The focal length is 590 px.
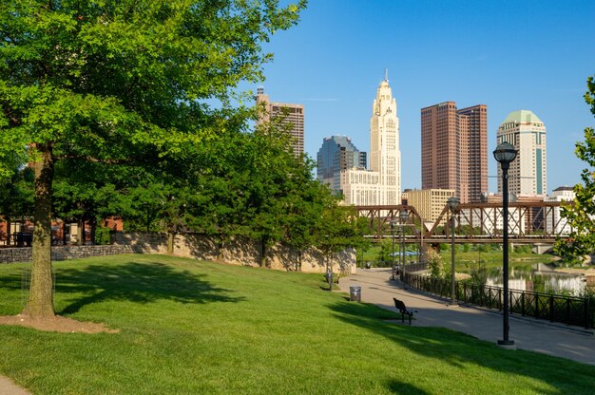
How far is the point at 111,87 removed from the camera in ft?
46.9

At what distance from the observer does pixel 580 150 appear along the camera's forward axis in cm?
2181

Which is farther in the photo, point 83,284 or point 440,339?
point 83,284

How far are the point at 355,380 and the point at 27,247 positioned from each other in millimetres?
30558

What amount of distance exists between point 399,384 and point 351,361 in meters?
1.90

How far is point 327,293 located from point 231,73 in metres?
22.7

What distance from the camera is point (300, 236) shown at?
57.3 meters

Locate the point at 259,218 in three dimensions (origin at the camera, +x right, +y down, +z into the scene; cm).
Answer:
(-350, 199, 5503)

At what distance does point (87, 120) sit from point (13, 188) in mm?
33428

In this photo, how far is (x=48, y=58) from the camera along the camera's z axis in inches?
532

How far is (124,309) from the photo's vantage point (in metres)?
17.6

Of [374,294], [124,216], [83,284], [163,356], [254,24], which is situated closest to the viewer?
[163,356]

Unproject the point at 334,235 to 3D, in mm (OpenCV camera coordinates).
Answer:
(3598, 3785, 58000)

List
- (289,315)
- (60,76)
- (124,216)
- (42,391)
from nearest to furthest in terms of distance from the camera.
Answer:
1. (42,391)
2. (60,76)
3. (289,315)
4. (124,216)

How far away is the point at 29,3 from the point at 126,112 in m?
2.97

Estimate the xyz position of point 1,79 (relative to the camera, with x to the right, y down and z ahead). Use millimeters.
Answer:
(-6795, -2716, 13539)

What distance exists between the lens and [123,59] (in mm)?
13016

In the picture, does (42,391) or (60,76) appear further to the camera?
(60,76)

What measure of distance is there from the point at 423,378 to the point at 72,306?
10611 mm

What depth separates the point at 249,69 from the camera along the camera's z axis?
52.0 feet

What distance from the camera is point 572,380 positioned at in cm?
1289

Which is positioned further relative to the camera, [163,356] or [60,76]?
[60,76]

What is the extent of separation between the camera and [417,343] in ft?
54.6
